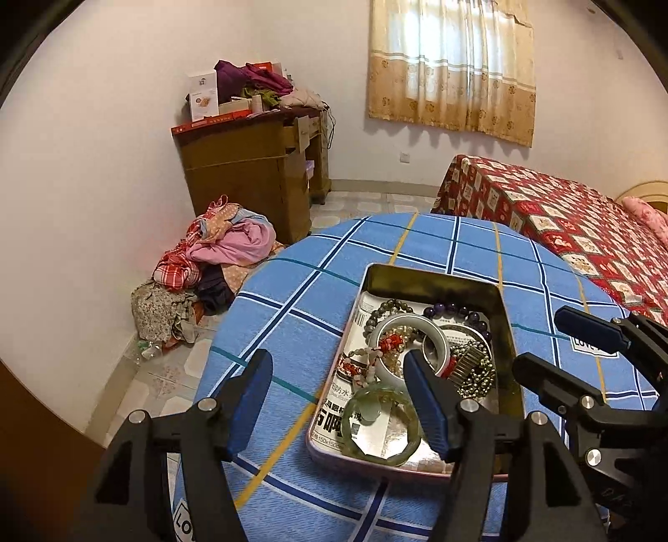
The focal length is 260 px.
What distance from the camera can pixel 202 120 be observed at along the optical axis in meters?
0.88

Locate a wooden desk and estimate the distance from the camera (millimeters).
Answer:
(251, 175), 1075 millimeters

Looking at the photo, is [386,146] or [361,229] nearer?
[361,229]

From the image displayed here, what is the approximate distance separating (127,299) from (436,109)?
2.34 meters

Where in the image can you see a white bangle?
[430, 329]

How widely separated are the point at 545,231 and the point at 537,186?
54.8 centimetres

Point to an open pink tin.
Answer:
(339, 458)

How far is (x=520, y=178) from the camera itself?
85.0 cm

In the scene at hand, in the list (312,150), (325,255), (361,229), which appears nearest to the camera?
(325,255)

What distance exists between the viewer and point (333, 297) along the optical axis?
0.935ft

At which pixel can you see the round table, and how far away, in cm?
(292, 292), 29.0 cm

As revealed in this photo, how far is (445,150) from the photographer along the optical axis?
1859mm

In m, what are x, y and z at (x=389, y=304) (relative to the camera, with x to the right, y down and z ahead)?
(0.056, 0.019, 0.272)

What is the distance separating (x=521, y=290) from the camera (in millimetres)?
288

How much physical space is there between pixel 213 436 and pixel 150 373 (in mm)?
1111

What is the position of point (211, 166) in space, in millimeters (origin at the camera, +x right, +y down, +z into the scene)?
(-615, -594, 1053)

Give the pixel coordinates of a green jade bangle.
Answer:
(382,425)

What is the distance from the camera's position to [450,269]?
32.7 centimetres

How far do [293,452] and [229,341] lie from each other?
12.9 cm

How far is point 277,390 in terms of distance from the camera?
0.644 ft

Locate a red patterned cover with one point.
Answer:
(564, 225)

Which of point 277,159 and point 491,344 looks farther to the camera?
point 277,159

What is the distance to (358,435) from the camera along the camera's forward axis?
0.17 metres
